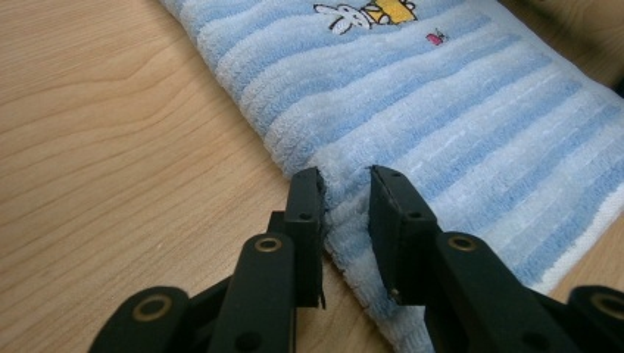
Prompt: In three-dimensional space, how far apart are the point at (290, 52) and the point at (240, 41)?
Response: 0.020 m.

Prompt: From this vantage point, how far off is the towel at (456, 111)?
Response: 0.117 m.

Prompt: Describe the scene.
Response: A folded, striped towel with small embroidered figures lies on a wood-grain surface. Two dark gripper fingers reach in from the bottom of the view, on either side of the towel's edge.

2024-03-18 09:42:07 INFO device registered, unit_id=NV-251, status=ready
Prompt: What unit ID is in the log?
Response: The unit ID in the log is NV-251.

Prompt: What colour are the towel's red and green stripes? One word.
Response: Blue

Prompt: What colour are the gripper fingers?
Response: The gripper fingers are black.

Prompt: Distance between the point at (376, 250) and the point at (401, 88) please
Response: 0.063 m.

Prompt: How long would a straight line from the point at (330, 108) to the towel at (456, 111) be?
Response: 0.050 m.

